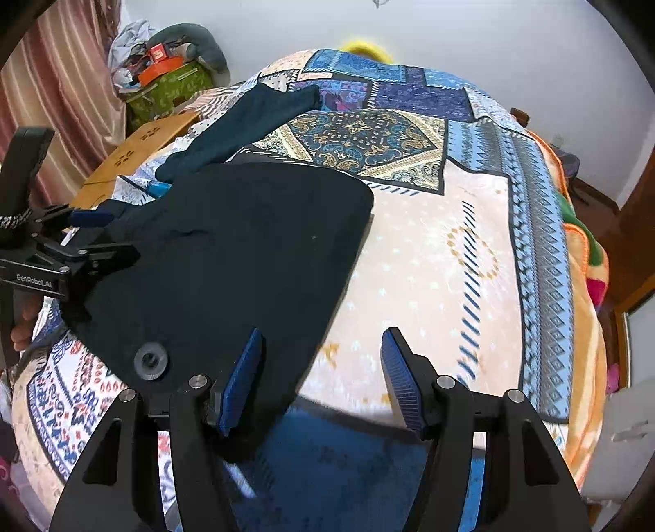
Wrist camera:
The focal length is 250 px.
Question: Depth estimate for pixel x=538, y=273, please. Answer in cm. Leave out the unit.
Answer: 18.7

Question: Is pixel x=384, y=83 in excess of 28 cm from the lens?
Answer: yes

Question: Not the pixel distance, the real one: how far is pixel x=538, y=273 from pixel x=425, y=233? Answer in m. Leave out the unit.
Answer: 0.141

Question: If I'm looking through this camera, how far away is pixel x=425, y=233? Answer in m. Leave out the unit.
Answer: 0.190

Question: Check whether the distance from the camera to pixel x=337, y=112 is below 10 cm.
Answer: no

